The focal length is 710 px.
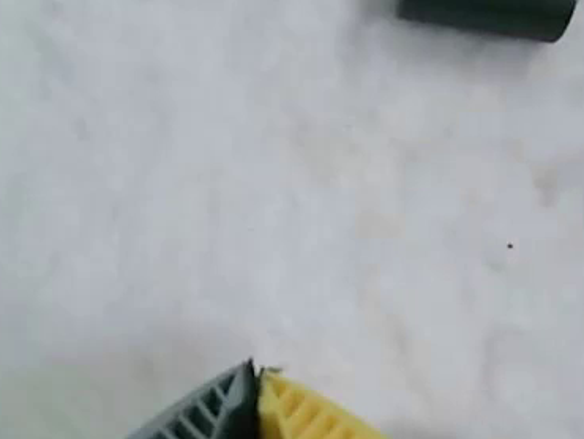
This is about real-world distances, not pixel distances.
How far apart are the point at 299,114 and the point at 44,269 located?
0.196ft

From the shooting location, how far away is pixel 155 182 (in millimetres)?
146

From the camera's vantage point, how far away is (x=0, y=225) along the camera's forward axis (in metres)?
0.144

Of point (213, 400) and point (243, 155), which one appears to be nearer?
point (213, 400)

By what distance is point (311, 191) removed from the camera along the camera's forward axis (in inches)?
5.70

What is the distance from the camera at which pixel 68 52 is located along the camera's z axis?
0.498 feet

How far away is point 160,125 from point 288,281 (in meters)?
0.042

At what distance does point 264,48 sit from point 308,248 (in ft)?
0.143

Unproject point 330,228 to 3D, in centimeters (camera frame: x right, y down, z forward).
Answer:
(0.8, 0.2, 14.3)

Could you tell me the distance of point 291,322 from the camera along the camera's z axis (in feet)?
0.456

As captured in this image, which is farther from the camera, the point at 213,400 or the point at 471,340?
the point at 471,340

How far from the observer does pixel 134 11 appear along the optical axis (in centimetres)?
15.4

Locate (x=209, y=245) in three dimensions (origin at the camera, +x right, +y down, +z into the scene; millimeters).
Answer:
(-17, 5, 143)

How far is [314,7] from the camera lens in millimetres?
154

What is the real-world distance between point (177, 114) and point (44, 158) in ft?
0.092

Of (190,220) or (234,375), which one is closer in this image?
(234,375)

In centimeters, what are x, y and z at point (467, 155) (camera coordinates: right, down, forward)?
(3.6, -1.3, 14.6)

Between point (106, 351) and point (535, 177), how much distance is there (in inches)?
3.64

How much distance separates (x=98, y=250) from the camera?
143 mm

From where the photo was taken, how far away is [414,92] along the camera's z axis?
14.9 cm

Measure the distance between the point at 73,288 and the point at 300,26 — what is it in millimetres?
71
